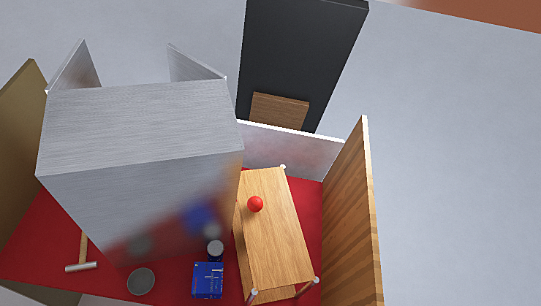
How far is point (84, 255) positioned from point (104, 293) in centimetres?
16.9

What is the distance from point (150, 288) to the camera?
1182mm

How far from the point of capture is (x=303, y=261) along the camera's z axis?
3.515 ft

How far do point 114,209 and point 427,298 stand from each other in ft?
7.70

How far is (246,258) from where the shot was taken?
4.312ft

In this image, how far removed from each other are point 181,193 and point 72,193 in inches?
10.53

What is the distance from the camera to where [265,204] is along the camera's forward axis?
1.17 m

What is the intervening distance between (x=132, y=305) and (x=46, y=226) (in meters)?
0.98

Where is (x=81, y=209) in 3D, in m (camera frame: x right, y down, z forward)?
(-0.496, 0.148, 0.797)

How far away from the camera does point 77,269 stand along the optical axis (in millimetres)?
1171

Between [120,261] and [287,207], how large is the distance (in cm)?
67.5

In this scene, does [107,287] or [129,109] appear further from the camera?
[107,287]

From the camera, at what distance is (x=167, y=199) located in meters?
0.88

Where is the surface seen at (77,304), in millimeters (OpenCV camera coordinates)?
(-1217, 956, 1911)

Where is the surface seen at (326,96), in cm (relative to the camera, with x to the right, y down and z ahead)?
(41.3, -42.2, 234.1)

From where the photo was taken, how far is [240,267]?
4.231 feet

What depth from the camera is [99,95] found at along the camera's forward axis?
31.59 inches

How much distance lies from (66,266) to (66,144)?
2.379 ft

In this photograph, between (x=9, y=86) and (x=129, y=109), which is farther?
(x=9, y=86)

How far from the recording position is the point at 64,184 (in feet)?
2.27
